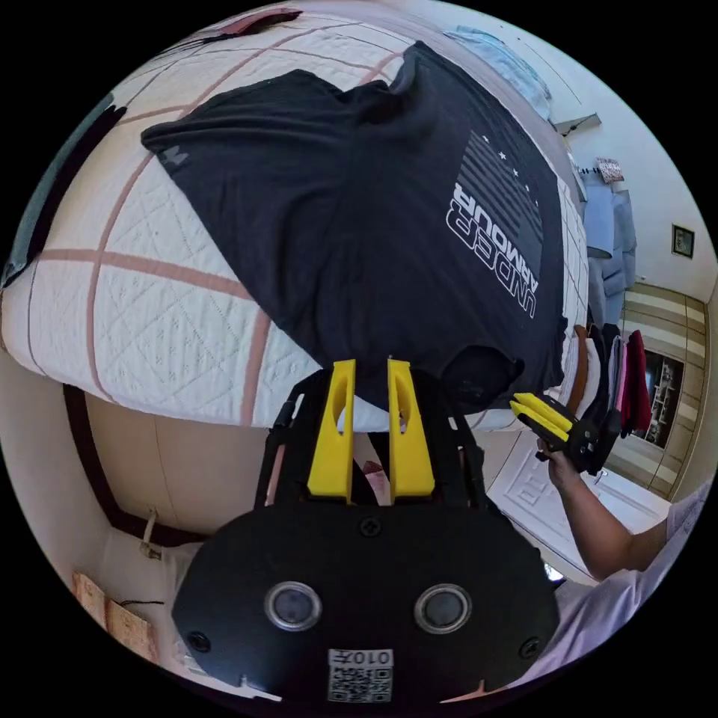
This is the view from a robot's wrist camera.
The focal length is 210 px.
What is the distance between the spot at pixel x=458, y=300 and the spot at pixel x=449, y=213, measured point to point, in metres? approximately 0.114 metres
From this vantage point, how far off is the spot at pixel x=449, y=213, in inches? approximately 8.2 inches
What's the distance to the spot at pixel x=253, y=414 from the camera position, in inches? approximately 7.4 inches
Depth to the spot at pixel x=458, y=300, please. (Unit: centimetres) approximately 23.9 centimetres
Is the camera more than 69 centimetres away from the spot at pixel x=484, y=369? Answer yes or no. no
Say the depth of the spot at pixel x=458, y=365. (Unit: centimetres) approximately 26.9 centimetres
